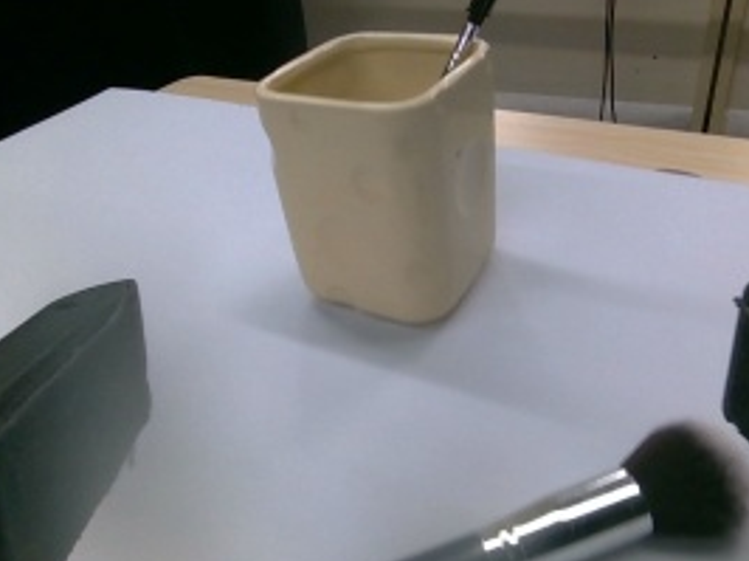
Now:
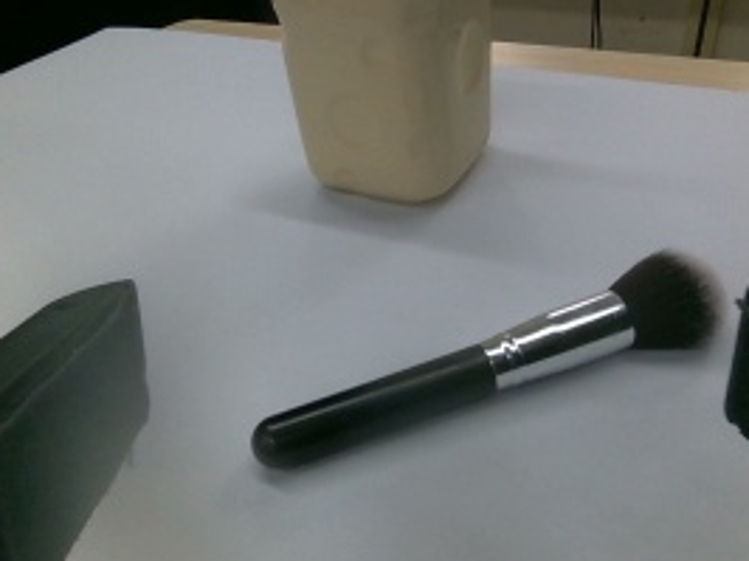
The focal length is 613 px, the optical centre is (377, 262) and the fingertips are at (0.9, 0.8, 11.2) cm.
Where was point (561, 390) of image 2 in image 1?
out of view
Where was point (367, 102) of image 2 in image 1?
[360, 227]
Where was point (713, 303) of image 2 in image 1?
[740, 491]
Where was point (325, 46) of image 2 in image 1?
[315, 170]
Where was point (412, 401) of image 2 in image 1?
out of view
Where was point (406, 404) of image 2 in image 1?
out of view
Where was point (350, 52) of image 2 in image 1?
[341, 178]
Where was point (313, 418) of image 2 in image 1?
out of view
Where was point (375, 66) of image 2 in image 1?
[368, 194]
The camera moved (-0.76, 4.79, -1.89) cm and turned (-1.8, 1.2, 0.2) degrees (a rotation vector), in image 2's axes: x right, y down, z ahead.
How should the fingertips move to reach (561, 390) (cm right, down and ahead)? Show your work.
In image 1: out of view, so can't triangulate
Depth ≈ 20.4 cm
Right of the camera = (x − centre x) × depth ÷ focal length = (561 − 377) × 20.4 ÷ 613 = 6.1 cm
Down from the camera = (y − centre y) × depth ÷ focal length = (390 − 262) × 20.4 ÷ 613 = 4.3 cm
Offset = (right, down, depth) − fingertips = (6.1, 4.3, 20.4) − (0.9, 0.8, 11.2) = (5.2, 3.5, 9.2) cm
Between the fingers? no
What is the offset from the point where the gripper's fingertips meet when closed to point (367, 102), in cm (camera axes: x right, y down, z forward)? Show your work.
In image 1: (360, 227)
Lens distortion: small
Without the rotation = (360, 227) rotated by (1.8, -1.2, -0.2) degrees = (347, 208)
Shift in y = 208 − 102 = 106 px
Pixels from centre = 208 − 262 = -54 px
Depth = (focal length × move down − pixels from centre × move ahead) ÷ shift = (613 × 4.79 − (-54) × (-1.89)) ÷ 106 = (2936.27 − 102.06) ÷ 106 = 2834.21 ÷ 106 = 26.7 cm
Right of the camera = (x − centre x) × depth ÷ focal length = (367 − 377) × 26.7 ÷ 613 = -0.4 cm
Down from the camera = (y − centre y) × depth ÷ focal length = (102 − 262) × 26.7 ÷ 613 = -7.0 cm
Offset = (right, down, depth) − fingertips = (-0.4, -7.0, 26.7) − (0.9, 0.8, 11.2) = (-1.3, -7.8, 15.5) cm
Between the fingers? no
